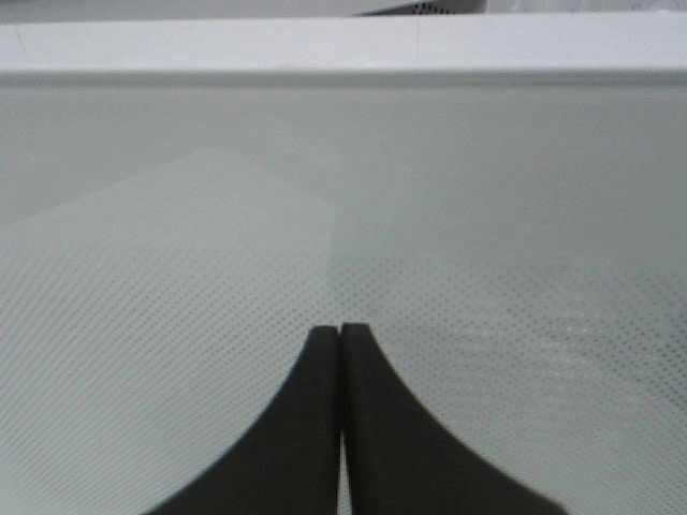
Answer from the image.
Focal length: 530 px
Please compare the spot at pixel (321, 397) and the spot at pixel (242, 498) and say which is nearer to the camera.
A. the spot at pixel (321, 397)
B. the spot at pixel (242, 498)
B
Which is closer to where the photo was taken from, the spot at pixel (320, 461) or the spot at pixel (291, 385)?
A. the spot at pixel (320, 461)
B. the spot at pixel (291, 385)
A
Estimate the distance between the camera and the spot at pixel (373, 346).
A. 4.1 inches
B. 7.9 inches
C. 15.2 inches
A
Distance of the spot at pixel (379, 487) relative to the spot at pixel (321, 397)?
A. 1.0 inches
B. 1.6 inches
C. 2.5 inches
A
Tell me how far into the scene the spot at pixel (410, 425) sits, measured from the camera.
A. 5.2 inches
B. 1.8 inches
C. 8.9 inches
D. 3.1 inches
D
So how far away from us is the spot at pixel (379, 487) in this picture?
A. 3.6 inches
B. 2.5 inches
B
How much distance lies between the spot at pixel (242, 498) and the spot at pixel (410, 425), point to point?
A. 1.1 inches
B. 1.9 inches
A
